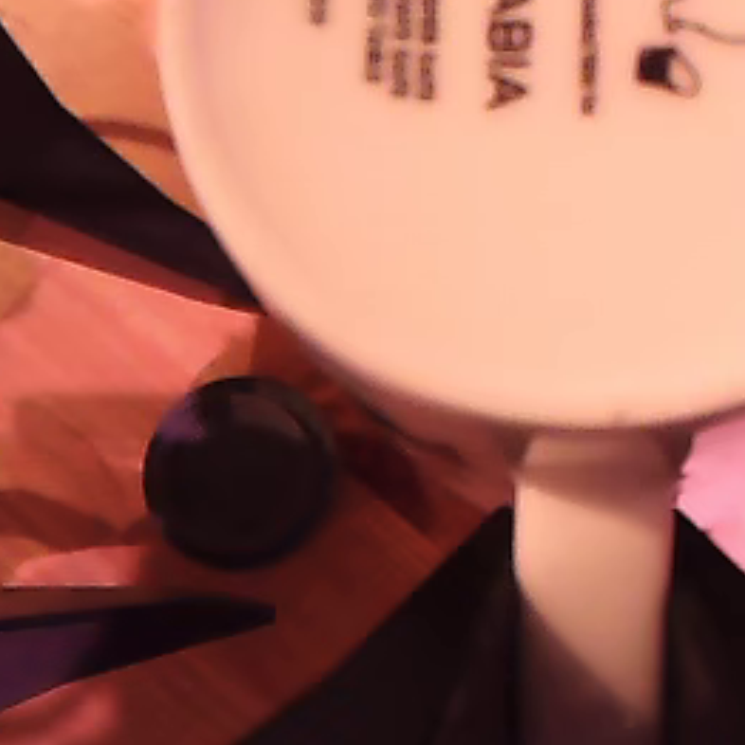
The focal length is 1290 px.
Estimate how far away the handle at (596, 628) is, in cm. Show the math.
Actual size ≈ 1.2 cm
Opposite edges: (521, 628), (663, 628)
Apparent size = 663 - 521 = 142 px
Distance from the camera = focal length * actual size / apparent size = 1290 * 1.2 / 142 = 10.9 cm
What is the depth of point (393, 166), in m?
0.09
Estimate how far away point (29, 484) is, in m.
0.28
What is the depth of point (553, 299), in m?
0.09
